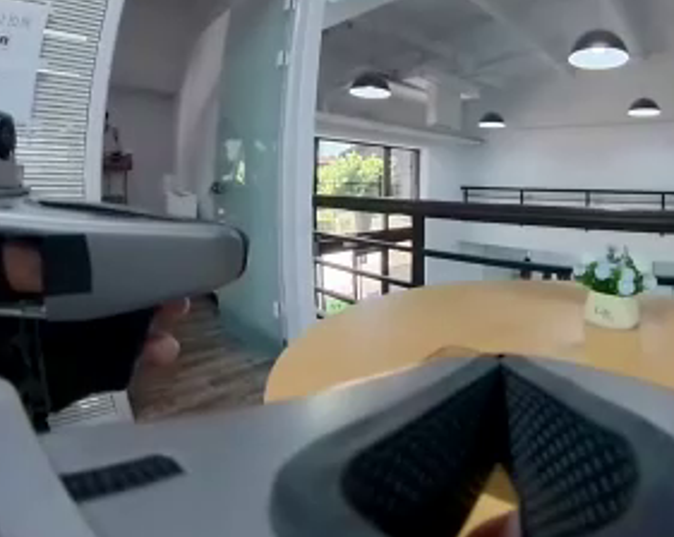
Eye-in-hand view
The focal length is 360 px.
Point (552, 13) vs point (636, 89), which is nearer the lens? -> point (552, 13)
Say whether point (416, 37) sits closer to the lens than the table near (521, 327) does. True or false? -> false
Please give distance of point (372, 34) from the table near (521, 327). Answer in m. -> 5.01 metres
quick q: point (346, 180) farther from cam than point (272, 75)? True or false? -> true
When you look at this picture and think about how far things are from the camera, which would you say is nearer, point (372, 34) or point (615, 257)? -> point (615, 257)
If you stretched a string from point (615, 257) straight to point (636, 89), how long would it be (m)? -> 5.47 metres
